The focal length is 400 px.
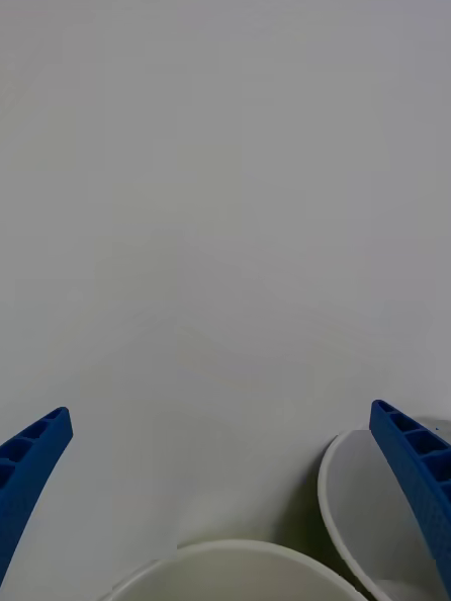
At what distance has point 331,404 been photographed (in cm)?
32.5

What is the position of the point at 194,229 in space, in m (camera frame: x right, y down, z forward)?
(-0.018, -0.041, 0.229)

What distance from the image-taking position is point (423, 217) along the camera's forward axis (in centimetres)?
32.9

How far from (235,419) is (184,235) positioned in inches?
5.02

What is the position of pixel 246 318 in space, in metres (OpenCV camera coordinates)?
(0.013, 0.011, 0.258)

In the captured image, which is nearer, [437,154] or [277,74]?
[277,74]

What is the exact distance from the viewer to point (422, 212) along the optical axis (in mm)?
327

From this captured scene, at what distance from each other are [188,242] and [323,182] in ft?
0.356

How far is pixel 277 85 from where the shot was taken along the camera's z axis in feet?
0.797

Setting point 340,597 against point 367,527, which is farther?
point 367,527

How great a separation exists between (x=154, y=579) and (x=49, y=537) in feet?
0.274

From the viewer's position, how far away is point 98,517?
22.0cm

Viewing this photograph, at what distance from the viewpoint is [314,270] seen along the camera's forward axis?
0.920 feet

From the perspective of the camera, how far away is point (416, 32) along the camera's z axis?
0.286 m

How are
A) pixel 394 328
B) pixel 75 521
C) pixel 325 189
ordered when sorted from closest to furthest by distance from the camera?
pixel 75 521 < pixel 325 189 < pixel 394 328

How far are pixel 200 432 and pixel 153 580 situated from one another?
0.099m

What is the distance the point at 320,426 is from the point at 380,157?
21.4 centimetres

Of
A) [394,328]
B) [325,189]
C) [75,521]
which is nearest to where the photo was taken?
[75,521]

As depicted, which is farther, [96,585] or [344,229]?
[344,229]

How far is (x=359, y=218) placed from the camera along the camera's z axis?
0.959 ft

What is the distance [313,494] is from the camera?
34.2 centimetres

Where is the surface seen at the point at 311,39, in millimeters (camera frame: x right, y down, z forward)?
(55, -165, 250)

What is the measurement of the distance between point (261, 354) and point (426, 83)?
240 mm
